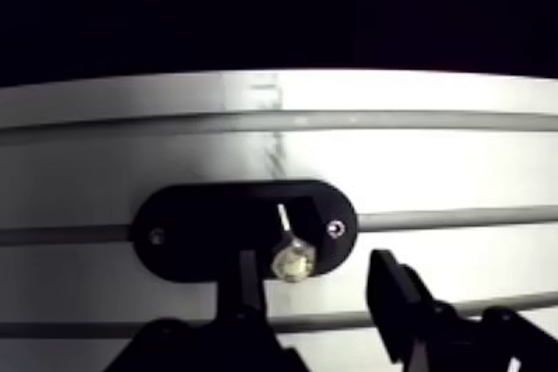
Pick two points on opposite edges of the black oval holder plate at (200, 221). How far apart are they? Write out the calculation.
True size ≈ 10.5 cm
Opposite edges: (130, 236), (356, 225)
Size in pixels = sqrt((356 - 130)^2 + (236 - 225)^2) = 226 px
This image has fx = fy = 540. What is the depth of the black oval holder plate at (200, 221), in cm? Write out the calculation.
Distance from the camera = focal length * true size / size in pixels = 540 * 10.5 / 226 = 25.1 cm
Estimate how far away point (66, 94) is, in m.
0.243
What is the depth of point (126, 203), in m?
0.252
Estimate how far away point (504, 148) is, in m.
0.248
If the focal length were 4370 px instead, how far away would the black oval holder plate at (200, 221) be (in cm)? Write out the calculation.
Distance from the camera = focal length * true size / size in pixels = 4370 * 10.5 / 226 = 203.0 cm
